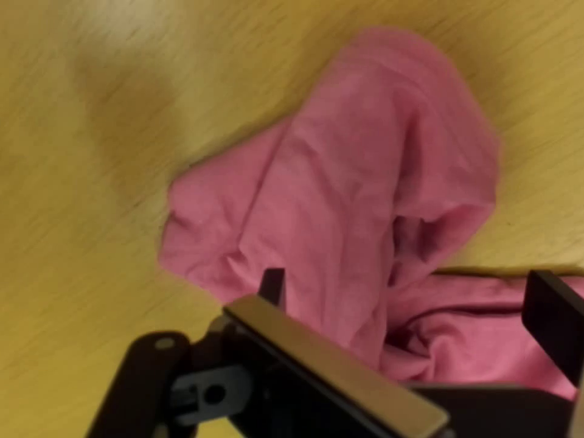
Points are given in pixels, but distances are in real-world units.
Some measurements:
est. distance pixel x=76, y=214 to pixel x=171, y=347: 20.7 centimeters
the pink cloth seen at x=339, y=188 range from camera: 20.4 centimeters
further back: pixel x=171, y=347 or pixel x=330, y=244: pixel x=330, y=244
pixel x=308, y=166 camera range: 20.4 centimeters
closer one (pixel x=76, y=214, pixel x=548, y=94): pixel x=548, y=94
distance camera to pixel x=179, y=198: 24.7 centimeters
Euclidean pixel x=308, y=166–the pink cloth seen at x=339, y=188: 1.7 centimeters
